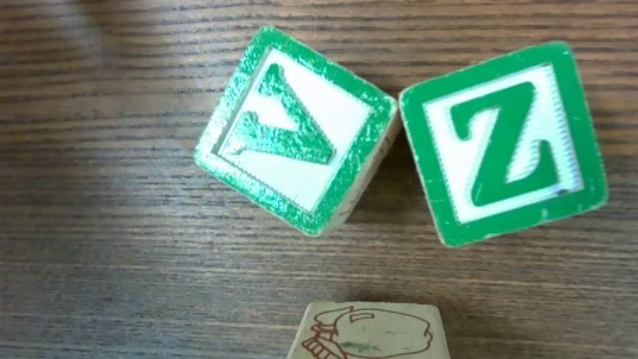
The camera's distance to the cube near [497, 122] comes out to 8.0cm.
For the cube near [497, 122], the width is 3.1cm.
